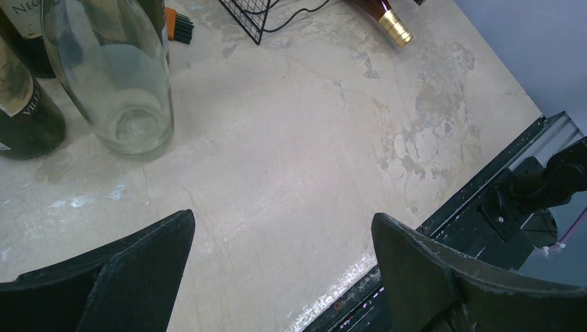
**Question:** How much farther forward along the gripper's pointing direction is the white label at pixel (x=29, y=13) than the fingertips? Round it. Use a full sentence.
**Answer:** Ignoring sideways offset, the white label at pixel (x=29, y=13) is ahead of the fingertips along the gripper's axis by 8 inches.

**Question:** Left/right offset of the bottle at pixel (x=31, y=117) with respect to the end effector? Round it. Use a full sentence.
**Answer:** The left-right offset of the bottle at pixel (x=31, y=117) with respect to the end effector is 9 inches to the left.

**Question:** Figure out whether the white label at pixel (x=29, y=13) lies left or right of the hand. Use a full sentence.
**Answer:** Measured against the claw, the white label at pixel (x=29, y=13) lies left.

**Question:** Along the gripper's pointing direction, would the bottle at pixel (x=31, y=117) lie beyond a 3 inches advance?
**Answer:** Yep.

